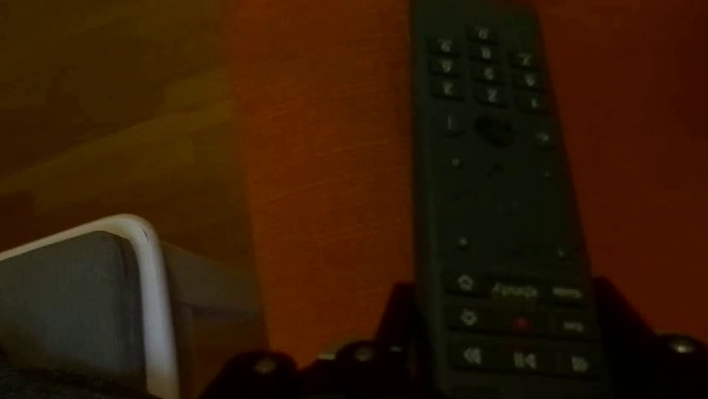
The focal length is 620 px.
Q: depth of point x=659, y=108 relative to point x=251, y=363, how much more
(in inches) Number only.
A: 11.1
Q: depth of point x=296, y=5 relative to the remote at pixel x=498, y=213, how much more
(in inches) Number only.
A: 3.6
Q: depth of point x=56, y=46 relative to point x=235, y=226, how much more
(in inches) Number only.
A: 8.6
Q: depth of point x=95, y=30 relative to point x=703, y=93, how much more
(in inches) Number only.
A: 34.3
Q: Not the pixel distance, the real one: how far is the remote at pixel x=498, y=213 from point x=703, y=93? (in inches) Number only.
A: 12.1
